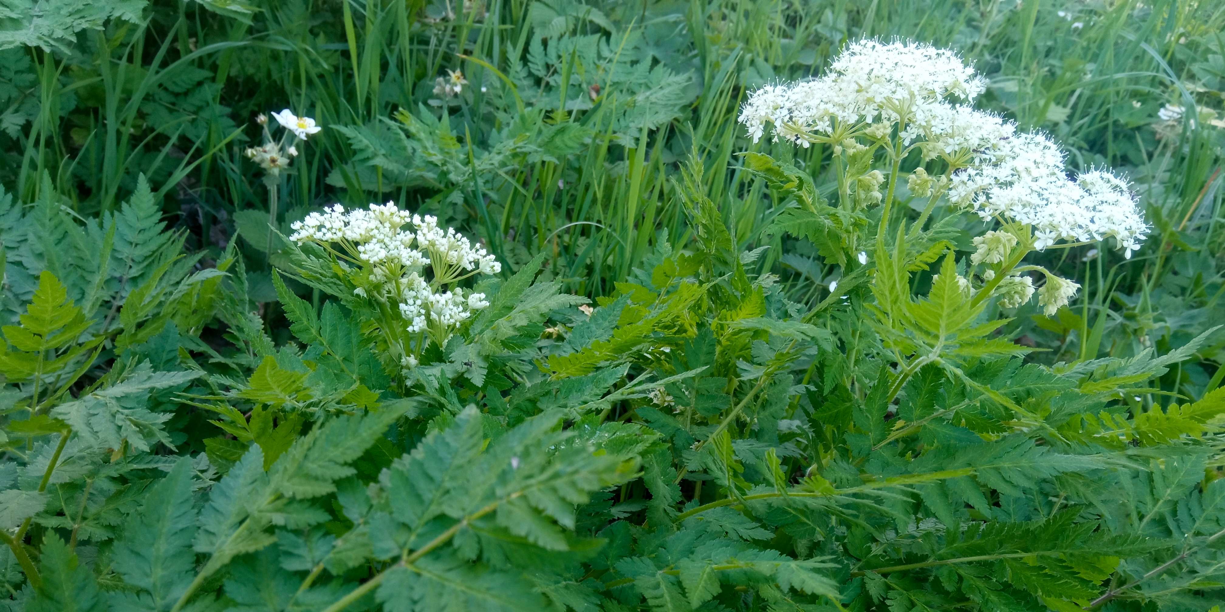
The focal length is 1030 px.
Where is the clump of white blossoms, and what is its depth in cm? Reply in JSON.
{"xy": [949, 158], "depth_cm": 30.4}
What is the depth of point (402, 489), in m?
0.177
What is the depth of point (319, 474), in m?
0.187
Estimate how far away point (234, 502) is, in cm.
19.4
